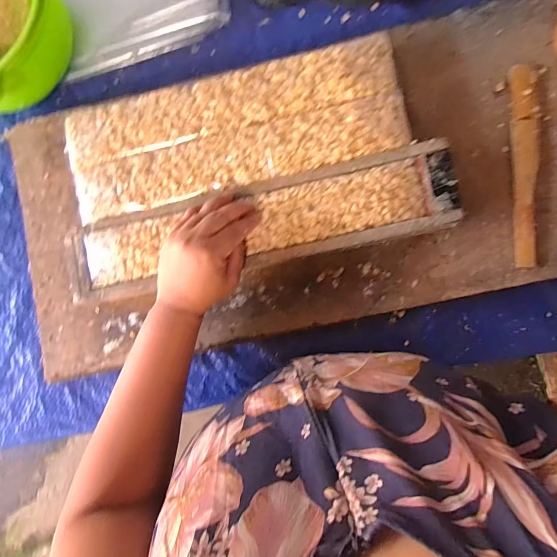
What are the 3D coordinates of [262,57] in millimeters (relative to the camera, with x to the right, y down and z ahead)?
(-21, -280, 466)

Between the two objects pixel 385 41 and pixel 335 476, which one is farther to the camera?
pixel 385 41

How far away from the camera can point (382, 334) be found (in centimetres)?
42.6

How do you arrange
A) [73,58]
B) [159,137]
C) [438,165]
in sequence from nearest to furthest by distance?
[438,165] → [159,137] → [73,58]

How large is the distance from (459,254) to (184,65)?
0.41 meters

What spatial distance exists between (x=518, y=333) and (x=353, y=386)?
246mm

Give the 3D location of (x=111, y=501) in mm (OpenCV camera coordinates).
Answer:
(-139, 185, 305)

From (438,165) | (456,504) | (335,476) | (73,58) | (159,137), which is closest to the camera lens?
(456,504)

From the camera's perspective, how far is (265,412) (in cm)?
29.4

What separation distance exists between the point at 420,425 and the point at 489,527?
0.06 meters

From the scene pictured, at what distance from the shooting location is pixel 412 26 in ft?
1.40

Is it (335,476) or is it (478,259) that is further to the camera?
(478,259)

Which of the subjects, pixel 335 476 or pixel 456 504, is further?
pixel 335 476

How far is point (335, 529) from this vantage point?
21.5 centimetres

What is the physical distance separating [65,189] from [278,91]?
0.29 metres

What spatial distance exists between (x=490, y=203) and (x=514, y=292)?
0.10 meters

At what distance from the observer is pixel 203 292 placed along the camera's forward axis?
1.144ft

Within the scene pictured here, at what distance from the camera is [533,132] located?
390 millimetres

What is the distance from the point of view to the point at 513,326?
0.41m

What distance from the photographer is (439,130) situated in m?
0.42

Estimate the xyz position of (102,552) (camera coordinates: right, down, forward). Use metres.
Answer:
(-0.135, 0.211, 0.283)

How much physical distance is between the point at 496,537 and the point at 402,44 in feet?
1.52

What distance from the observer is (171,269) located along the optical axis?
35.6 centimetres
